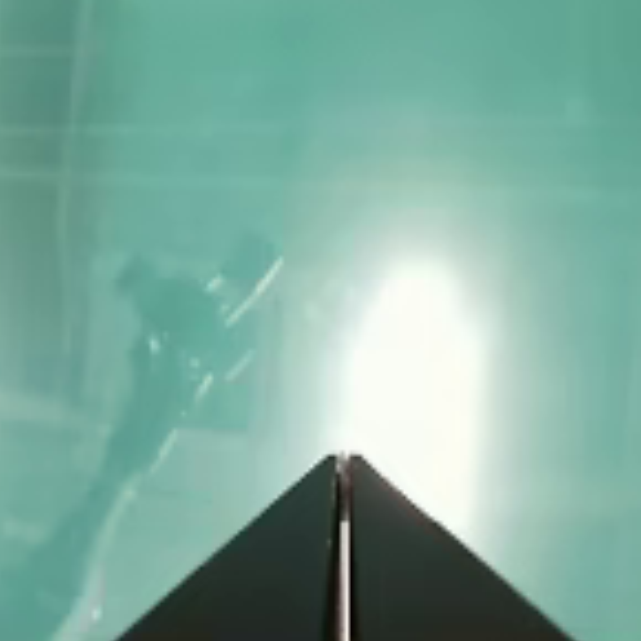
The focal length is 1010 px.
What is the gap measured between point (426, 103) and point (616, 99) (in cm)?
8.4

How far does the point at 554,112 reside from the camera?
452 mm

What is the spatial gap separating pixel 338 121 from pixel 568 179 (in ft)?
0.365

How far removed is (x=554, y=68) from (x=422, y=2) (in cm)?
7.1

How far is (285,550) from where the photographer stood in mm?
128

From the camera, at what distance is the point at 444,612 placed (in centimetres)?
11.3

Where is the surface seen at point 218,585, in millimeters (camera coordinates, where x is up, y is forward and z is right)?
(-31, 116, -12)

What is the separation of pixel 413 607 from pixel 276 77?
1.348 feet

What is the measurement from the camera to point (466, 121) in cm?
46.5

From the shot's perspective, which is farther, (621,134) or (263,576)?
(621,134)

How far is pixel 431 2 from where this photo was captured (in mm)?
474

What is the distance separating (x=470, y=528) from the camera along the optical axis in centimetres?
46.1

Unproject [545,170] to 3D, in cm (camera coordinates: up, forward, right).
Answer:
(6.6, 45.2, 10.0)

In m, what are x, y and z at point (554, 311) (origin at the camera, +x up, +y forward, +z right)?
(0.004, 0.453, 0.104)

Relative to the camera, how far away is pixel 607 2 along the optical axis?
0.447 metres

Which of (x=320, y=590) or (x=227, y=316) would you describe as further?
(x=227, y=316)

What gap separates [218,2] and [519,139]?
0.554 ft

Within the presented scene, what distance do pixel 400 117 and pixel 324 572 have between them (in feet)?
1.237

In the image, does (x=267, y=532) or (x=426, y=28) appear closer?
(x=267, y=532)

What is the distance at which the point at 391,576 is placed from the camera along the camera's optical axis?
0.129m

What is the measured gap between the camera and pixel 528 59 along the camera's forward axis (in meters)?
0.457
